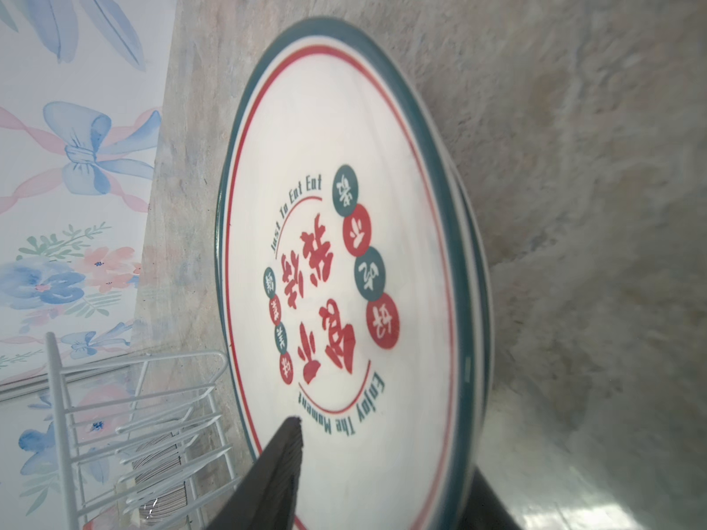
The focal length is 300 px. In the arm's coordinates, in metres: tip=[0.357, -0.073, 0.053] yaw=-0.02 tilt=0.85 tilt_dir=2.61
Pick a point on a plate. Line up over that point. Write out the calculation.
Plate: at (349, 277)
Spot straight below the gripper: (389, 414)
Gap right in the picture ~ -0.026 m
Gap up in the picture ~ 0.042 m
Picture right, in the arm's axes = (cos(yaw), sin(yaw)) = (cos(-0.02), sin(-0.02)) = (1.000, -0.020)
Picture up, in the arm's axes = (-sin(yaw), cos(yaw)) = (0.020, 1.000)
Move = gap right * picture right + gap up * picture up = -0.026 * (1.000, -0.020) + 0.042 * (0.020, 1.000) = (-0.025, 0.043) m
Target = tip + move = (0.357, -0.073) + (-0.025, 0.043) = (0.332, -0.030) m
Length of the move = sqrt((-0.025)**2 + 0.043**2) = 0.050 m
Lined up to begin with (within 0.02 m)? 0.050 >= 0.02, so no
